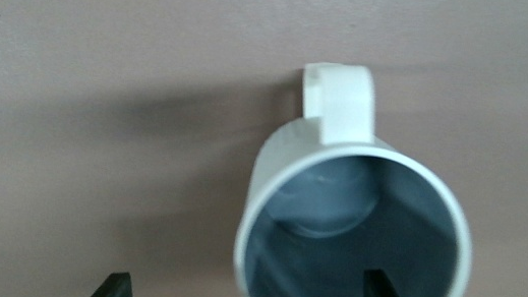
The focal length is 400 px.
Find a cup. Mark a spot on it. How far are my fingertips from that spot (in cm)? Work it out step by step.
Where the fingertips would meet: at (249, 277), depth ≈ 16.4 cm
Cup: at (354, 244), depth ≈ 21.0 cm
Forward = object depth - fingertip depth = 21.0 - 16.4 = 4.6 cm
Right of the fingertips ≈ 5.3 cm
Down from the fingertips ≈ 0.0 cm
Distance = sqrt(forward^2 + right^2 + down^2) = sqrt(4.6^2 + 5.3^2 + 0.0^2) = 7.0 cm
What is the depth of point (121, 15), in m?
0.21
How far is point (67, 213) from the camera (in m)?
0.23
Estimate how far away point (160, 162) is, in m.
0.23
